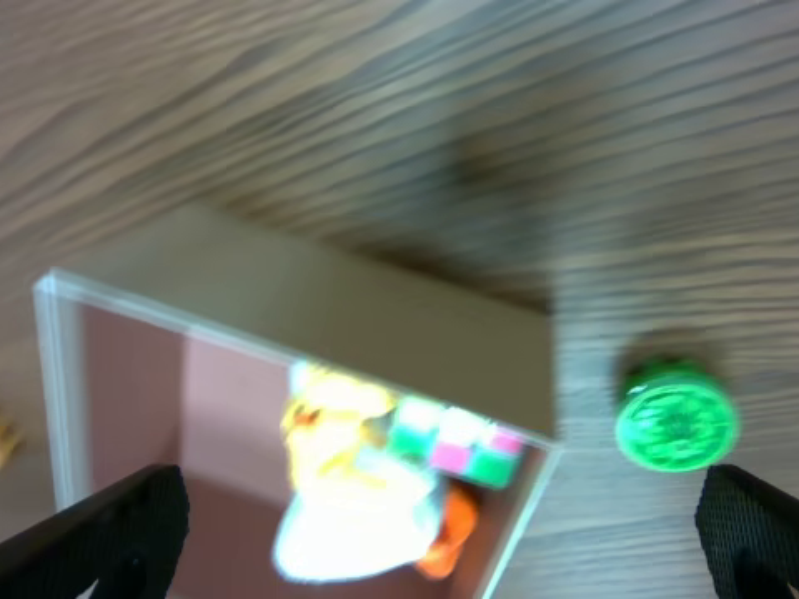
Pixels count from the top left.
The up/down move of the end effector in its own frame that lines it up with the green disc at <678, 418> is 8.0 cm down.
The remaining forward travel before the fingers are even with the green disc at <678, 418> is 12.9 cm.
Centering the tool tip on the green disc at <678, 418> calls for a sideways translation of 11.0 cm to the right.
